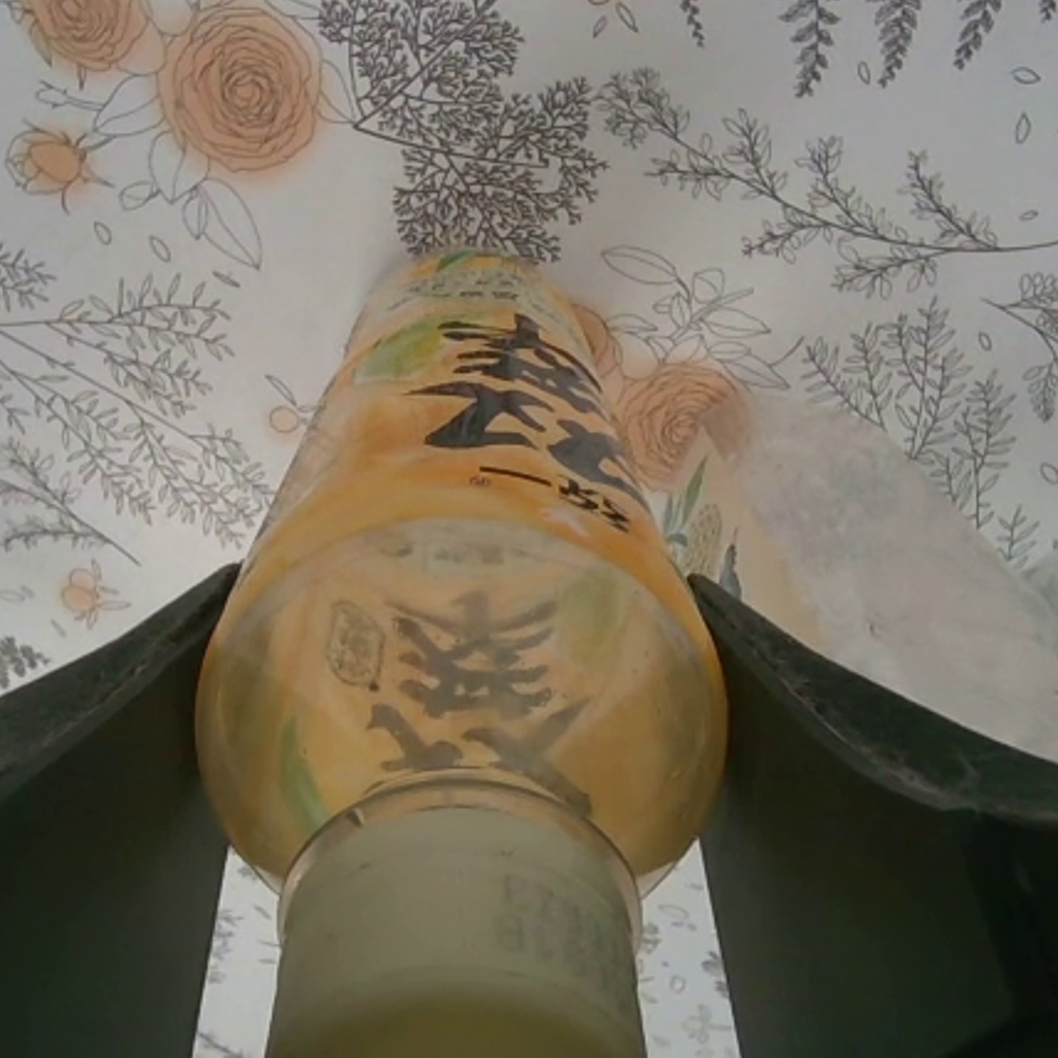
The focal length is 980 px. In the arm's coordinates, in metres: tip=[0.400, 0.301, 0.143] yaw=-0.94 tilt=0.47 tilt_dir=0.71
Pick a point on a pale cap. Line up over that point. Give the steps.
Pale cap: pixel (458, 947)
Spot straight below the gripper: (490, 350)
Error right in the picture ≈ 0.004 m
Error up in the picture ≈ 0.012 m, ignoring height (the point only appears below the landing spot because of the viewpoint)
Picture right, in the arm's axes = (cos(yaw), sin(yaw)) = (cos(-0.94), sin(-0.94)) = (0.590, -0.808)
Picture up, in the arm's axes = (-sin(yaw), cos(yaw)) = (0.808, 0.590)
Move = error right * picture right + error up * picture up = 0.004 * (0.590, -0.808) + 0.012 * (0.808, 0.590) = (0.012, 0.004) m
Goal = tip + move = (0.400, 0.301) + (0.012, 0.004) = (0.412, 0.305) m
Length of the move = sqrt(0.012^2 + 0.004^2) = 0.013 m
Lined up before the move (within 0.02 m)? 0.013 < 0.02, so yes
